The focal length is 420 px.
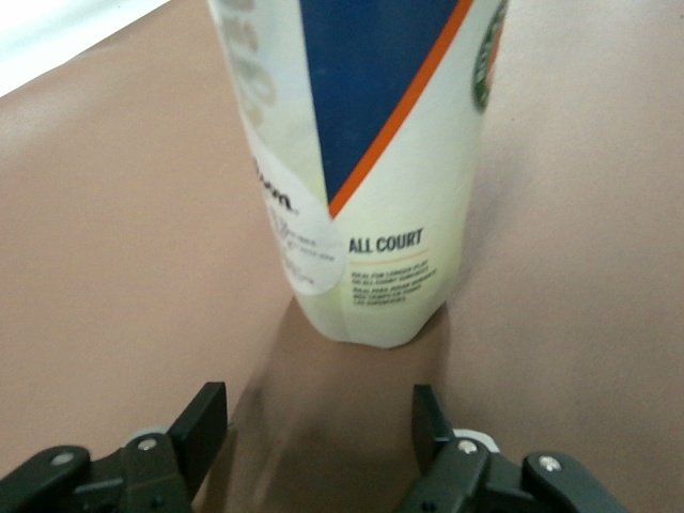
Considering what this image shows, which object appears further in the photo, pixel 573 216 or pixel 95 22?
pixel 95 22

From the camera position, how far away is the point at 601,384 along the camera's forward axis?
158 mm

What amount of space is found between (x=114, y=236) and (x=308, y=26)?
0.660 ft

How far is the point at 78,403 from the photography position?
0.557 feet

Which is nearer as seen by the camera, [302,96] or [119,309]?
[302,96]

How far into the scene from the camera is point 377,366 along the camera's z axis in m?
0.17

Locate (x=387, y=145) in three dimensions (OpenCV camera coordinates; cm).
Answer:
(1.0, -2.7, 9.7)

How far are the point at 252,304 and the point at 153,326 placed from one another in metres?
0.05

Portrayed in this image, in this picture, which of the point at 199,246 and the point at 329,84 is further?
the point at 199,246

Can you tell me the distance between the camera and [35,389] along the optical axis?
17.5cm

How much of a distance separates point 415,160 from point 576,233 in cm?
14.7

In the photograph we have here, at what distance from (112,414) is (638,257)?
0.24 meters

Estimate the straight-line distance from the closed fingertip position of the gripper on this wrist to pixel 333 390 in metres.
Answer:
0.01

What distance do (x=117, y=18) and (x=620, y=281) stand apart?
0.57 metres

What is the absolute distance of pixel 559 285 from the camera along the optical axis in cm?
18.9

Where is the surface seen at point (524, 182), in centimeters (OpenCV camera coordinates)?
(10.3, -4.5, 23.7)

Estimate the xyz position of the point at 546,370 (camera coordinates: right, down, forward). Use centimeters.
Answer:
(8.0, 4.3, 16.4)

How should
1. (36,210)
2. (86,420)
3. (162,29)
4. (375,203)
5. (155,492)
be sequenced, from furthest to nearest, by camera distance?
(162,29) > (36,210) > (86,420) > (375,203) > (155,492)

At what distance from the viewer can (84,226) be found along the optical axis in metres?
0.24

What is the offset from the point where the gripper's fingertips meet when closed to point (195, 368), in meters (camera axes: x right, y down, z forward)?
(-0.054, -0.016, 0.012)

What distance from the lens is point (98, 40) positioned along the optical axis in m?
0.44

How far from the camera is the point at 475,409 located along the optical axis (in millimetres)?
156

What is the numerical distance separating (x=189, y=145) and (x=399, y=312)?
212 millimetres

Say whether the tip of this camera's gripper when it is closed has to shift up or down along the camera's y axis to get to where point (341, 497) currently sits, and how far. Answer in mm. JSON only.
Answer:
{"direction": "down", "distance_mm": 18}

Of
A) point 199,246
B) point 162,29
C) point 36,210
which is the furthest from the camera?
point 162,29

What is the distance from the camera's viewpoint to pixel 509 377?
163 mm

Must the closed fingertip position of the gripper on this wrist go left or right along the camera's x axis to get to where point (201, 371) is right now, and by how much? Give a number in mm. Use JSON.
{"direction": "left", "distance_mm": 51}
